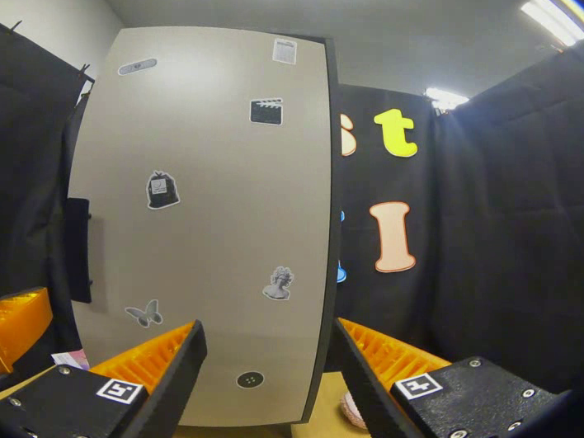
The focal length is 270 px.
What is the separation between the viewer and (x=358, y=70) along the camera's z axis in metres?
1.14

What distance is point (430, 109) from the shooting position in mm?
1084

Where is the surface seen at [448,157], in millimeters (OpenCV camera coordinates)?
(671, -279, 951)

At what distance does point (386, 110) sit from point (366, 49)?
20.87 inches

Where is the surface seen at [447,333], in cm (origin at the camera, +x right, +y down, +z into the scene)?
(56.8, 46.7, 74.2)

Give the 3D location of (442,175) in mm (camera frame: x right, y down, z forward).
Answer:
(628, -194, 951)

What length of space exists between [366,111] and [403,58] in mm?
623

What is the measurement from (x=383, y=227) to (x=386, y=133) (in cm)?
47.0

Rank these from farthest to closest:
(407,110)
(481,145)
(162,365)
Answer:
(407,110) → (481,145) → (162,365)

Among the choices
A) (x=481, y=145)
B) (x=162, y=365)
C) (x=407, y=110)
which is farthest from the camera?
(x=407, y=110)

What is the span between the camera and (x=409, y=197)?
3.101 feet

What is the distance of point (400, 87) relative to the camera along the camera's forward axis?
1.14 m

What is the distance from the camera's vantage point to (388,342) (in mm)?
109

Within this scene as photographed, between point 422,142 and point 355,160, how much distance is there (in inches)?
14.40

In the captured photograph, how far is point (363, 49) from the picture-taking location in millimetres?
1171

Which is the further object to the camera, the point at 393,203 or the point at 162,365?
the point at 393,203

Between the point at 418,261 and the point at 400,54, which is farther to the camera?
the point at 400,54

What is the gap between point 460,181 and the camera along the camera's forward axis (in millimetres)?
879

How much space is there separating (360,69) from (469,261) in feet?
3.77

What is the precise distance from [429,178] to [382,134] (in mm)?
290

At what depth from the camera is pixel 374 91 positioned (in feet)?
3.59

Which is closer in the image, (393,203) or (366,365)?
(366,365)

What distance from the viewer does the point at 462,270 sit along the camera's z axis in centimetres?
78.1
